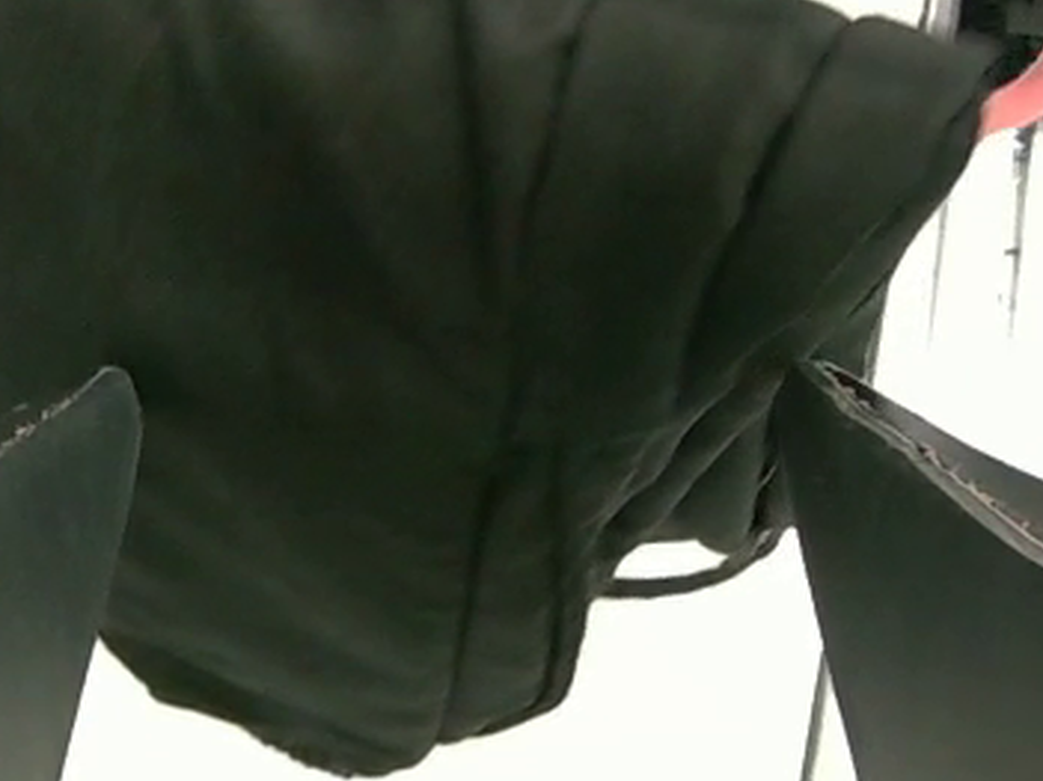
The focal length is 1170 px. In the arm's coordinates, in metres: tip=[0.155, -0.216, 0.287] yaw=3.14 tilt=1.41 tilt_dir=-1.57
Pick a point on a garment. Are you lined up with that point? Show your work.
Garment: at (453, 215)
Where the gripper would land if lowered straight down: (453, 397)
Gap right in the picture: about 0.002 m
Gap up in the picture: about 0.009 m
Picture right, in the arm's axes = (cos(yaw), sin(yaw)) = (cos(3.14), sin(3.14)) = (-1.000, 0.002)
Picture up, in the arm's axes = (-sin(yaw), cos(yaw)) = (-0.002, -1.000)
Move = gap right * picture right + gap up * picture up = 0.002 * (-1.000, 0.002) + 0.009 * (-0.002, -1.000) = (-0.002, -0.009) m
Goal = tip + move = (0.155, -0.216) + (-0.002, -0.009) = (0.153, -0.225) m
Length of the move = sqrt((-0.002)^2 + (-0.009)^2) = 0.009 m
Lined up (within 0.02 m)? 0.009 < 0.02, so yes
